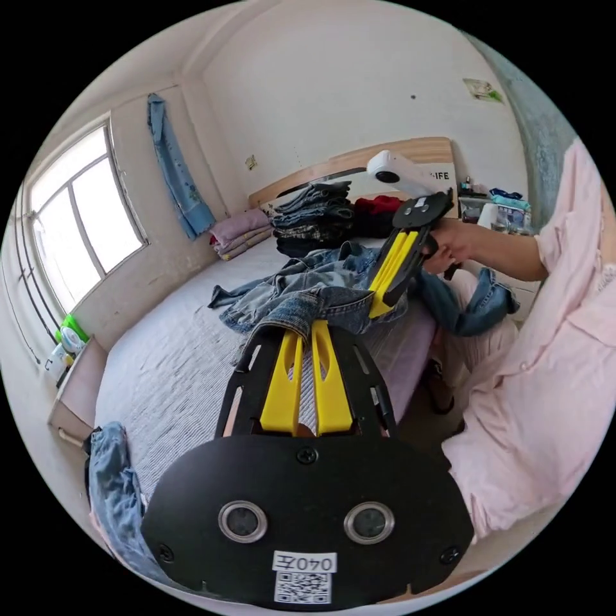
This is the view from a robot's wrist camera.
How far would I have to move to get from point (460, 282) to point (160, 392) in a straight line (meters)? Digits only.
1.133
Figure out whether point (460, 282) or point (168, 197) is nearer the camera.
point (460, 282)
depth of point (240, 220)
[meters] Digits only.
1.739
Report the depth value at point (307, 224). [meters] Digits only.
0.873
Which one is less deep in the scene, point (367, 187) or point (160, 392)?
point (160, 392)
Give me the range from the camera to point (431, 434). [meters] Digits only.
0.548
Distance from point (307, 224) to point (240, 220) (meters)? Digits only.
1.277
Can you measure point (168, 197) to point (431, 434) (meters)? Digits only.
2.894
